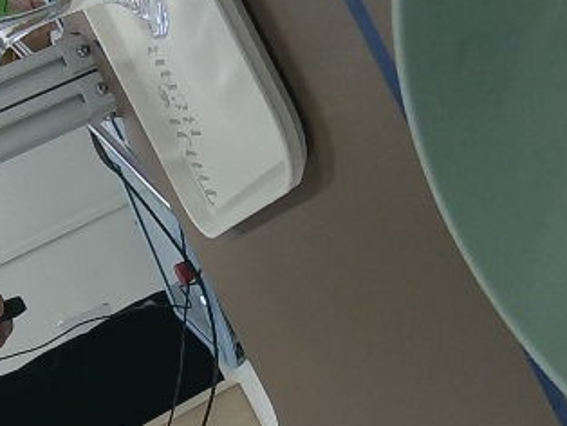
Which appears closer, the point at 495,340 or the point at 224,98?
the point at 495,340

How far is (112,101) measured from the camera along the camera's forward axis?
0.65 meters

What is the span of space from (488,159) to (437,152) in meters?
0.01

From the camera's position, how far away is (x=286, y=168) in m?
0.38

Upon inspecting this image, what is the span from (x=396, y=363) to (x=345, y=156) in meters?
0.11

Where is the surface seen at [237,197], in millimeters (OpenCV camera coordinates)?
(-27, -9, 495)

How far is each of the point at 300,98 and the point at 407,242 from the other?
0.08m

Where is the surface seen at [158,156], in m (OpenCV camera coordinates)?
(-0.085, -0.039, 0.569)

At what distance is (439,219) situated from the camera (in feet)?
1.02

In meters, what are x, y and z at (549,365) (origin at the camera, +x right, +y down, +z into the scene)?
(0.055, 0.032, 0.179)

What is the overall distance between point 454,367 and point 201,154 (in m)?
0.23

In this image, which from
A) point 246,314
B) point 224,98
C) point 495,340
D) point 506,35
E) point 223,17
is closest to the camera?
point 506,35

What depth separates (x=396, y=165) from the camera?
0.32m

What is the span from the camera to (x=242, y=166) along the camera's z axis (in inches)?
18.37

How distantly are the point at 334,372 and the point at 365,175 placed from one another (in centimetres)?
18.2

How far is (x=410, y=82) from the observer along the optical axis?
180mm

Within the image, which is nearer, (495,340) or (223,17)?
(495,340)

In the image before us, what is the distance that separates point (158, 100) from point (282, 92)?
20.4 centimetres

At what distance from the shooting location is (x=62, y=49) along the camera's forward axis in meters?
0.64

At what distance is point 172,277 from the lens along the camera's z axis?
1172 millimetres

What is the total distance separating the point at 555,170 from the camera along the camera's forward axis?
187mm

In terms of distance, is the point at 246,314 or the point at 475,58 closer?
the point at 475,58

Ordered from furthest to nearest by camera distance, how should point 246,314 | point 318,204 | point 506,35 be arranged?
point 246,314 → point 318,204 → point 506,35
